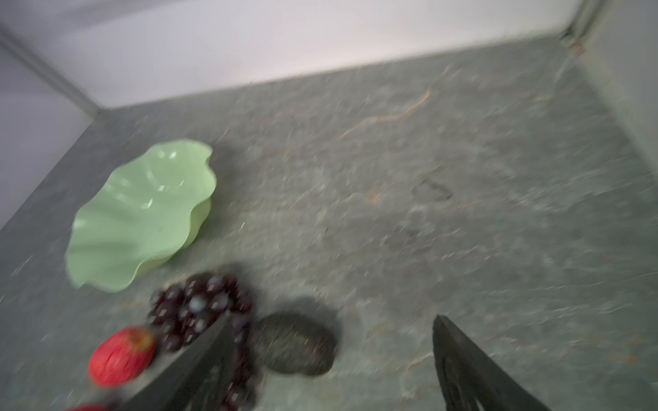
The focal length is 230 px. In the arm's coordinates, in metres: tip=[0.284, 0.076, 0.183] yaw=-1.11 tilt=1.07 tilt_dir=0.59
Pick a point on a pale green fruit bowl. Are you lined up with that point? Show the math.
Pale green fruit bowl: pixel (142, 219)
Spot straight below the gripper: (371, 348)
Offset right in the picture: about -0.365 m
Offset up in the picture: about 0.181 m
Picture right, in the arm's axes = (cos(yaw), sin(yaw)) = (cos(-1.11), sin(-1.11)) = (0.445, -0.896)
Picture up, in the arm's axes = (-sin(yaw), cos(yaw)) = (0.896, 0.445)
Move = offset right * picture right + offset up * picture up = -0.365 * (0.445, -0.896) + 0.181 * (0.896, 0.445) = (0.000, 0.408) m
New position = tip + move = (0.284, 0.076) + (0.000, 0.408) = (0.284, 0.484) m
Length of the move = sqrt(0.000^2 + 0.408^2) = 0.408 m
Lined up (within 0.02 m)? 0.408 >= 0.02, so no
